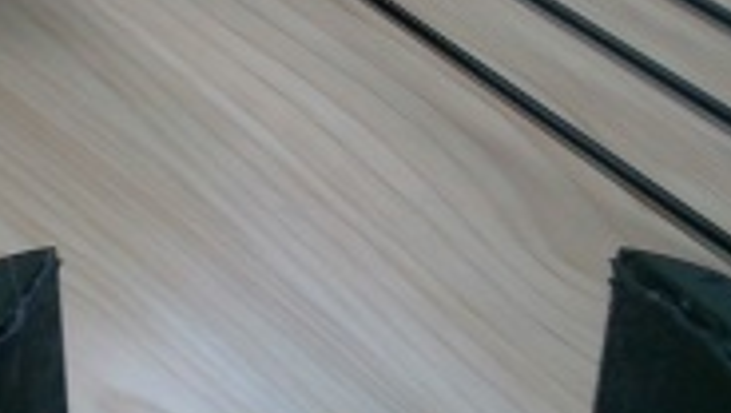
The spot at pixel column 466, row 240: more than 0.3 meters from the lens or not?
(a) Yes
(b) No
(b)
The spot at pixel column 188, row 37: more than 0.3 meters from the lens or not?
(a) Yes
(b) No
(b)
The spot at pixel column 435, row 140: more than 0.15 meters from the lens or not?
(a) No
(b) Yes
(b)
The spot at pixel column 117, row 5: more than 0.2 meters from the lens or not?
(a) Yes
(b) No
(a)
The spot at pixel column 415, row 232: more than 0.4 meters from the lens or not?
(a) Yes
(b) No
(b)
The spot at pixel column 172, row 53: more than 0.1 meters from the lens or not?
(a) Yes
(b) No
(a)
